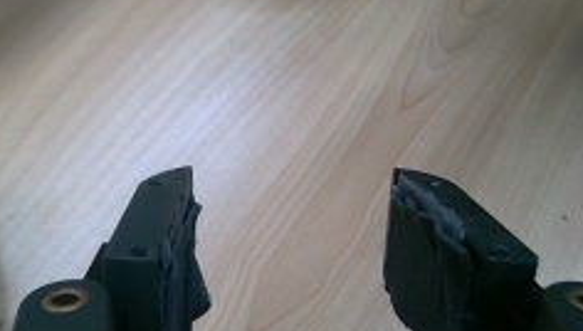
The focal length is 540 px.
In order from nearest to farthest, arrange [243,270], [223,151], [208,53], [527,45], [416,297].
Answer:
[416,297] → [243,270] → [223,151] → [208,53] → [527,45]

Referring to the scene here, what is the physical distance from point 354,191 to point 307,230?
2.9cm

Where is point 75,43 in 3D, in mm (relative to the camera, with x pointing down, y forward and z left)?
(-52, 223, 92)

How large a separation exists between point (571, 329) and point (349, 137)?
175 millimetres

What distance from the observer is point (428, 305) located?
0.092 metres

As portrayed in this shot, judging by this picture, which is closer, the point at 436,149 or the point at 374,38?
the point at 436,149

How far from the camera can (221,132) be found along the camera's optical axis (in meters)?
0.223

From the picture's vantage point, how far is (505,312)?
3.04 inches

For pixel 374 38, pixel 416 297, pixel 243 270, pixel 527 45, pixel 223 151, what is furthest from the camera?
pixel 527 45

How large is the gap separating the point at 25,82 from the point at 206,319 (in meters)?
0.119

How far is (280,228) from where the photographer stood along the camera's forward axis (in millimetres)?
211

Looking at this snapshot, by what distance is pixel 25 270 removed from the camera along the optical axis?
0.578 feet

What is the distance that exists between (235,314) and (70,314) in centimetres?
13.0

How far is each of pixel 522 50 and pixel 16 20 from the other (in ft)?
0.805

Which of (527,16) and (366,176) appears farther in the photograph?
(527,16)

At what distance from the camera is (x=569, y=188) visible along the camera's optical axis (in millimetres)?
260

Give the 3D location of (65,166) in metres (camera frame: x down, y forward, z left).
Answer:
(0.000, 0.197, 0.086)

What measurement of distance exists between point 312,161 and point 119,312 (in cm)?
16.1

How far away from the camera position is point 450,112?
262 millimetres

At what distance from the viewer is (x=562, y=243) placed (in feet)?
0.804

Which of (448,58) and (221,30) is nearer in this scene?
(221,30)

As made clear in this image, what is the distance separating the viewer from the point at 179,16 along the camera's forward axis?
0.244 metres

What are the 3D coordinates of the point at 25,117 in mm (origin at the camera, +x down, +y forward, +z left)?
(-19, 202, 104)
